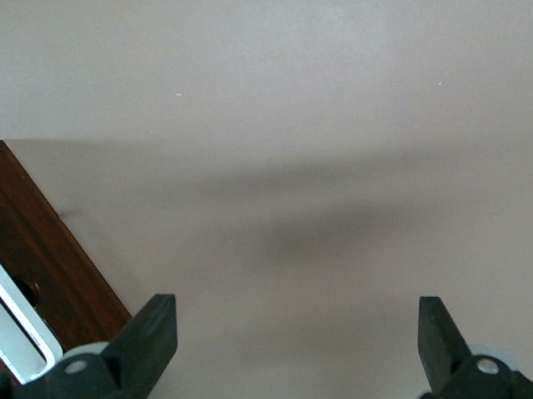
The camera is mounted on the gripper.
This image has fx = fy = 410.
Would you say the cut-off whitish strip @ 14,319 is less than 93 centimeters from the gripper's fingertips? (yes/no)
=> yes
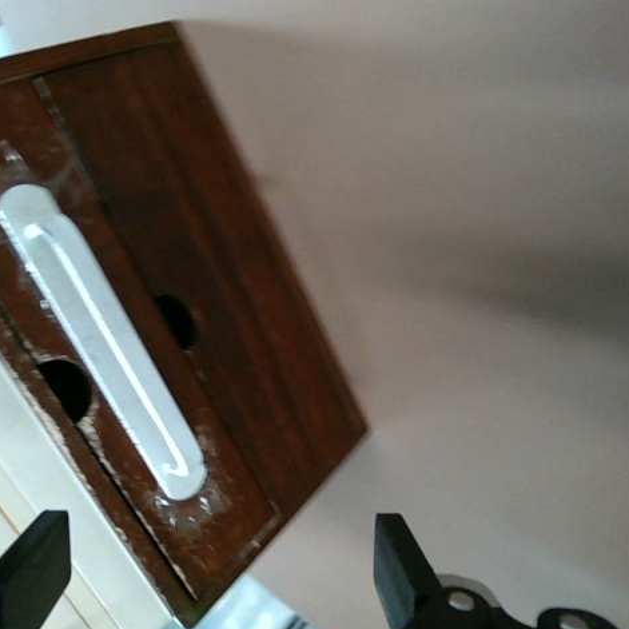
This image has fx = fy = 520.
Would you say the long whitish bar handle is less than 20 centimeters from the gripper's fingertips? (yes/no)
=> yes
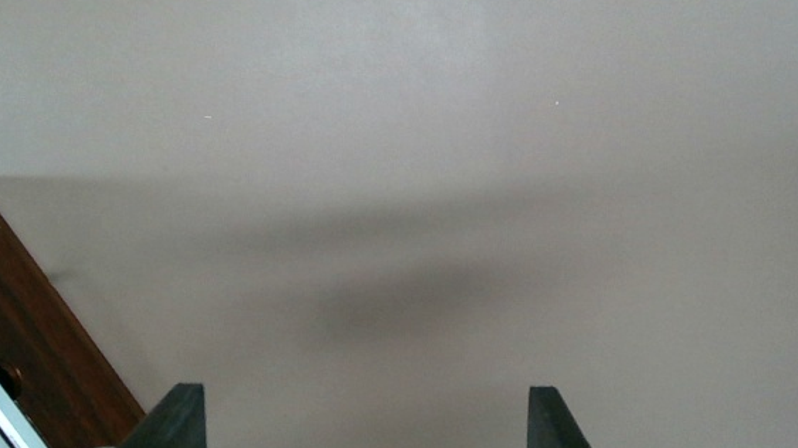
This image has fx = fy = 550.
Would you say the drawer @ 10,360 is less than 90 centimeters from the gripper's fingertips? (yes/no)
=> yes
